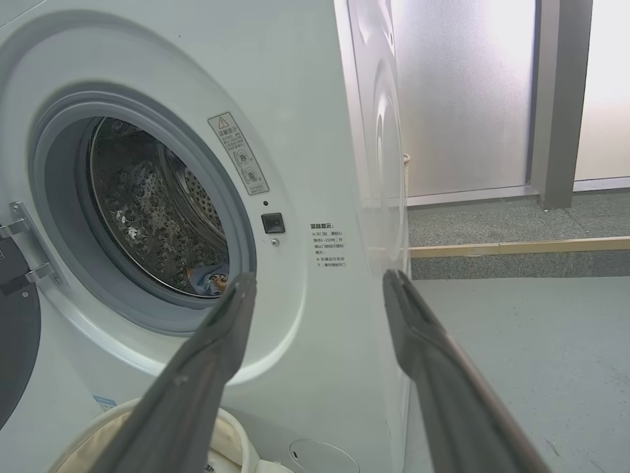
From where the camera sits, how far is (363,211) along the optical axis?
30.0 centimetres

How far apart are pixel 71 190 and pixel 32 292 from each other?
6.59 inches

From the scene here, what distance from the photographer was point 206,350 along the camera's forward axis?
0.258ft

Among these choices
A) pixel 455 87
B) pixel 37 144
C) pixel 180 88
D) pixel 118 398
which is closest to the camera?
pixel 180 88

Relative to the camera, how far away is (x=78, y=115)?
364mm

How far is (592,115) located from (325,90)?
126.1 centimetres

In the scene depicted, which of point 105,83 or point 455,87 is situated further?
point 455,87

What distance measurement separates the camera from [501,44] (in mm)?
1056

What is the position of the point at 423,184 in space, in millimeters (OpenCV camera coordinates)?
(442, -211, 1317)

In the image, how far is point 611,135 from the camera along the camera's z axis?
1.064m

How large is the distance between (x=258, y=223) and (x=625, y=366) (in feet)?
2.662

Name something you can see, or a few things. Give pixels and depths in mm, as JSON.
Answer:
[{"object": "round black-rimmed door", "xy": [0, 341], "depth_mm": 443}]

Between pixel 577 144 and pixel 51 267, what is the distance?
4.574 ft

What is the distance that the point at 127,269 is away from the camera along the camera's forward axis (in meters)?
0.556

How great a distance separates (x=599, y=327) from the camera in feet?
2.447

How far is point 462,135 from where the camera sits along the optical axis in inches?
47.49

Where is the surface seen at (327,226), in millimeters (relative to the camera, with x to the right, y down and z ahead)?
(11, -10, 310)

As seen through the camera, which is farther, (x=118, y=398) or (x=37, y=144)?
(x=118, y=398)
